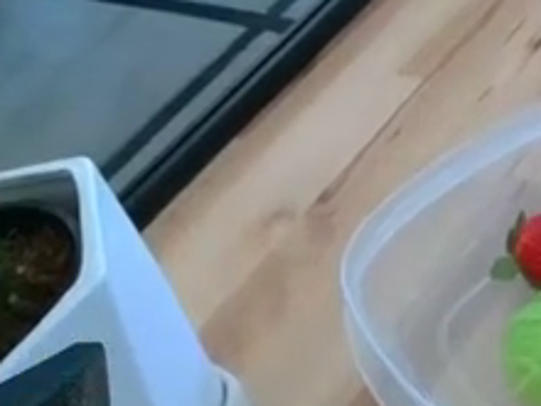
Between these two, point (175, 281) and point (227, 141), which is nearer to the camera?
point (175, 281)

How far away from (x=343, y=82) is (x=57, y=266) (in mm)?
292

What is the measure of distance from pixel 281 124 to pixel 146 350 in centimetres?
27.1

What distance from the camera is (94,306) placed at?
0.258 m

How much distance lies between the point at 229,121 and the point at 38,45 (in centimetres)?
279.9

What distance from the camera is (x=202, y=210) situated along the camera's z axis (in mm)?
496

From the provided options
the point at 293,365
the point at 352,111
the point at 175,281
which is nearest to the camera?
the point at 293,365

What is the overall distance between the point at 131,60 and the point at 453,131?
241.3 centimetres

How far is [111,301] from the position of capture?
264 mm

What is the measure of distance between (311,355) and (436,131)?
6.32 inches

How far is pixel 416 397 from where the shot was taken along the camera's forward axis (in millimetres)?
288

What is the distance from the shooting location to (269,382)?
1.251ft

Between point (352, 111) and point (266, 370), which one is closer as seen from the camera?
point (266, 370)

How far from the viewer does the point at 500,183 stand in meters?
0.379

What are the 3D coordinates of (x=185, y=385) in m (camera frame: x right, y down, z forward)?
(-0.033, 0.072, 0.311)

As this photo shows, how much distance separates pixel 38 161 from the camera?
250.7 centimetres

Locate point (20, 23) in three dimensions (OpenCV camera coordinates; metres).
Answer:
(-1.037, -0.743, 3.351)

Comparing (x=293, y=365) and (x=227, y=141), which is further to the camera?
(x=227, y=141)

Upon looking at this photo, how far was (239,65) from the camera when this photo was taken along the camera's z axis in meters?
2.474

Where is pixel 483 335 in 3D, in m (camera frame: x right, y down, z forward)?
(0.094, 0.059, 0.350)

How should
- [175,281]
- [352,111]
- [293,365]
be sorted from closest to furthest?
1. [293,365]
2. [175,281]
3. [352,111]

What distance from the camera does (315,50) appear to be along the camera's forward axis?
57.2 centimetres

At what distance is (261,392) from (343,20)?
0.308 meters
